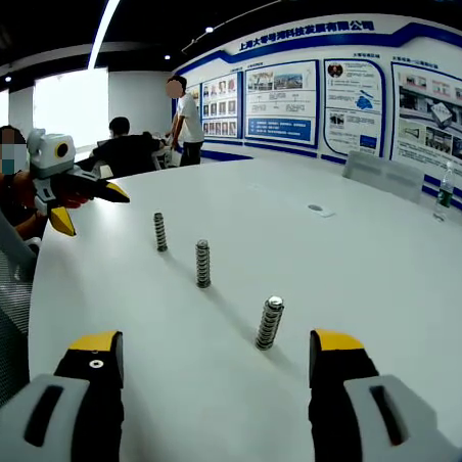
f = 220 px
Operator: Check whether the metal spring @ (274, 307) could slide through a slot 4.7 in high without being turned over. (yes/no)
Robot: Yes
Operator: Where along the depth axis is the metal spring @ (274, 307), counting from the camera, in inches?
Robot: Around 5.8 in
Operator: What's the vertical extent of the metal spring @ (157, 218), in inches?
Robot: Around 2.1 in
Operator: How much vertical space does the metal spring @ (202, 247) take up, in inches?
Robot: Around 2.2 in
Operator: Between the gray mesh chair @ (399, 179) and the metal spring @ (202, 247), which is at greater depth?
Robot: The gray mesh chair
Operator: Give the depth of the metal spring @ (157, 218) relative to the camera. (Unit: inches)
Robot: Around 11.7 in
